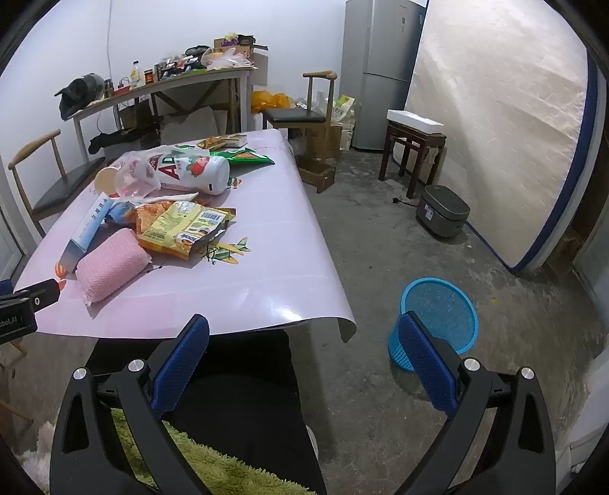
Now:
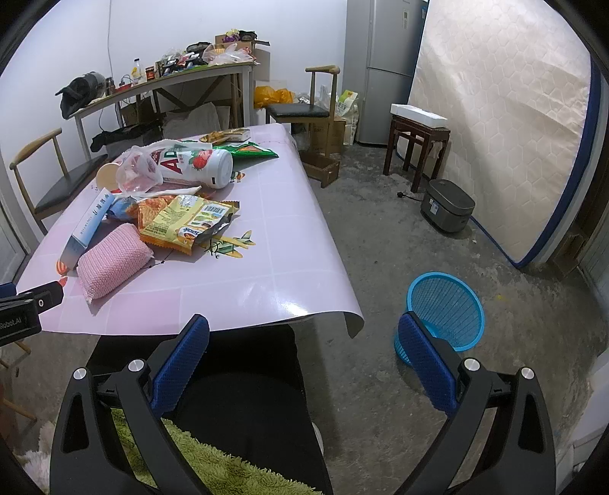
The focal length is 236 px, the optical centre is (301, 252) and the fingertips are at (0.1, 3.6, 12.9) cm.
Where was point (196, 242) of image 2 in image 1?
[193, 248]
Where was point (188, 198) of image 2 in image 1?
[186, 204]
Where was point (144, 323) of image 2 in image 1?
[142, 327]
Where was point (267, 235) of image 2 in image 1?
[262, 241]
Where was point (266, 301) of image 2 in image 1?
[260, 306]
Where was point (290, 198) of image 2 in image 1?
[284, 205]
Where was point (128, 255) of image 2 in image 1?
[126, 259]
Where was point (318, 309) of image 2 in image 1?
[312, 314]
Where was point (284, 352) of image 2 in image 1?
[278, 356]
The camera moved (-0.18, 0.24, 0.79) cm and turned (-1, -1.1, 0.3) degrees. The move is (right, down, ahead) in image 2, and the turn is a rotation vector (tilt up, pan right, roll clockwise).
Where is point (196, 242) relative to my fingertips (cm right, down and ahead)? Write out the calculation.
In image 1: (193, 248)
Lens distortion: small
With the camera's turn undone = (193, 248) rotated by (1, 1.1, -0.3) degrees = (198, 244)
Shift in x = 198 - 196 = 2 px, too small to triangulate
Estimated depth ≈ 24.6 cm
Right of the camera ≈ -11.8 cm
Down from the camera ≈ -1.2 cm
From the fingertips = (right, down, depth) - fingertips = (-11.8, -1.2, 24.6) - (0.1, 3.6, 12.9) = (-11.9, -4.8, 11.7) cm
Would the fingertips close on that exact spot? no
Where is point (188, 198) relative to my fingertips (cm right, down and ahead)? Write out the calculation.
In image 1: (186, 204)
Lens distortion: too large to triangulate
Estimated depth ≈ 29.2 cm
Right of the camera ≈ -15.5 cm
Down from the camera ≈ -7.5 cm
From the fingertips = (right, down, depth) - fingertips = (-15.5, -7.5, 29.2) - (0.1, 3.6, 12.9) = (-15.6, -11.1, 16.3) cm
Would the fingertips close on that exact spot? no
